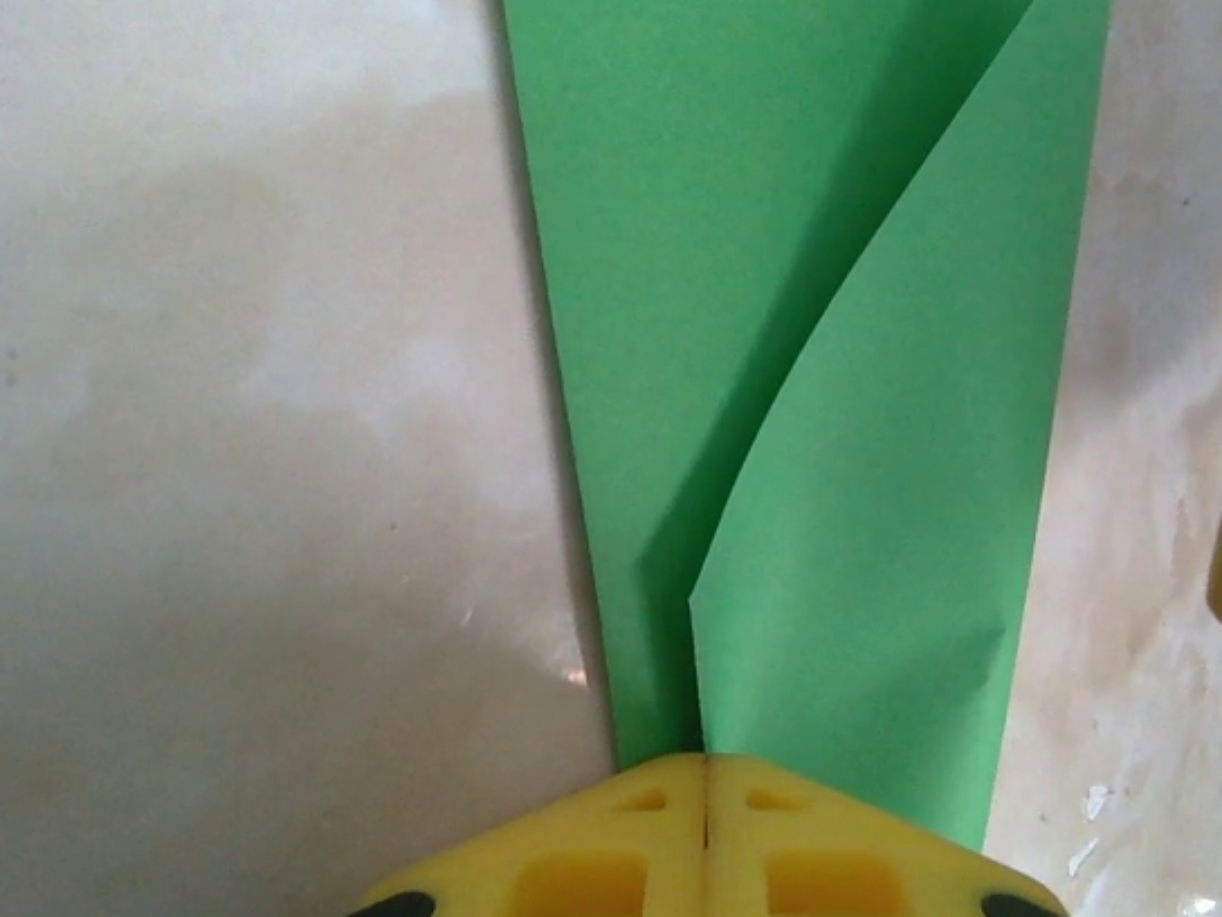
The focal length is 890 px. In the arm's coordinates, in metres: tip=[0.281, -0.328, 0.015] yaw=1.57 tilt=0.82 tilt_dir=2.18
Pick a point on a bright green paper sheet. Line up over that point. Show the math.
Bright green paper sheet: at (789, 142)
Where the gripper would land: (686, 792)
Error right in the image ≈ 0.010 m
Error up in the image ≈ 0.071 m
Image right, in the arm's axes = (cos(yaw), sin(yaw)) = (cos(1.57), sin(1.57)) = (0.001, 1.000)
Image up, in the arm's axes = (-sin(yaw), cos(yaw)) = (-1.000, 0.001)
Move = error right × image right + error up × image up = 0.010 × (0.001, 1.000) + 0.071 × (-1.000, 0.001) = (-0.071, 0.010) m
New position = tip + move = (0.281, -0.328) + (-0.071, 0.010) = (0.210, -0.318) m
Distance to move = √((-0.071)² + 0.010²) = 0.072 m
Lined up before the move (within 0.02 m)? 0.072 ≥ 0.02, so no
